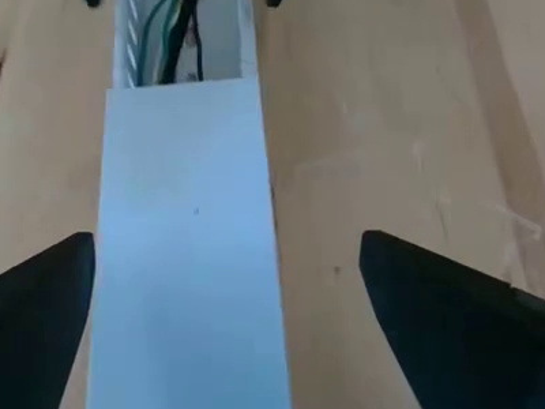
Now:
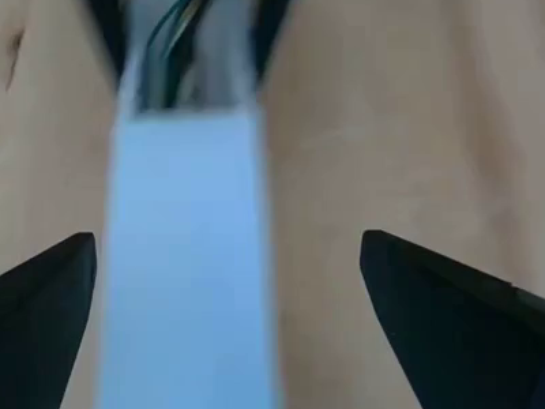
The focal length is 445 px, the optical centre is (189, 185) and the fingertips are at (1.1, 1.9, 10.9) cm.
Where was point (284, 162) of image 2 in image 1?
[283, 183]
